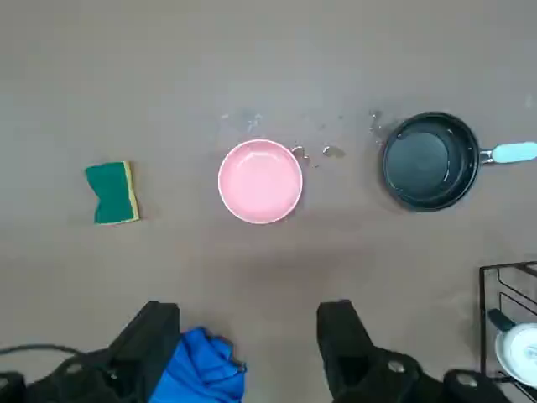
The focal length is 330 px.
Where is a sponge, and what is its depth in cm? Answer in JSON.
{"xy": [112, 193], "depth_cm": 55.2}
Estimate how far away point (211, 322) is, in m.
0.611
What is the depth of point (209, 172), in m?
0.568
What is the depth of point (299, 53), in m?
0.537
